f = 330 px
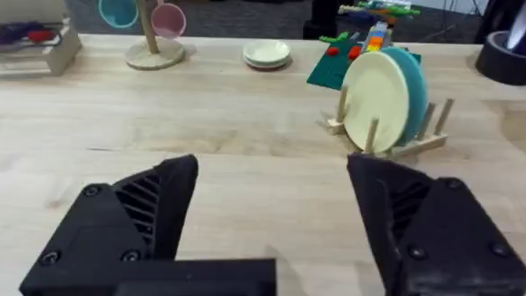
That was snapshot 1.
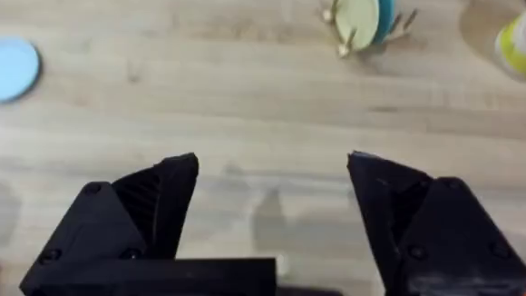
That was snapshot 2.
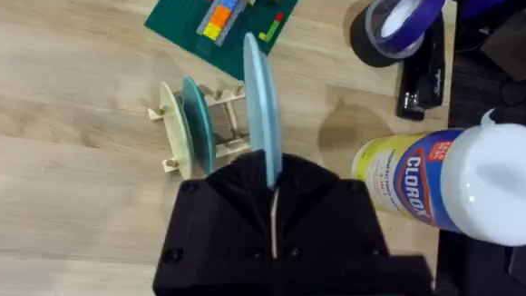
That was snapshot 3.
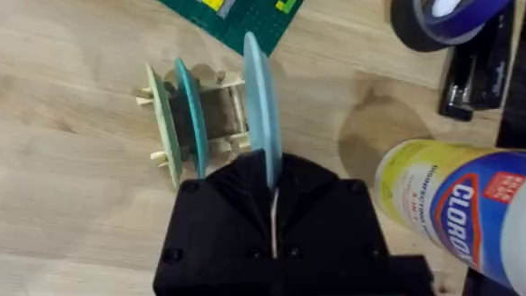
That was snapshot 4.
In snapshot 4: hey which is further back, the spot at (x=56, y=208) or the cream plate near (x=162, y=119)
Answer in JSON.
{"answer": "spot at (x=56, y=208)"}

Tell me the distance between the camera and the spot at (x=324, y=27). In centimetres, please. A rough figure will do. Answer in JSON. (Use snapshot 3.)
{"answer_cm": 49}

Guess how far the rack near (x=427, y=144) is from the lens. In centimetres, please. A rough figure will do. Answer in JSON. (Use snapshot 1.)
{"answer_cm": 40}

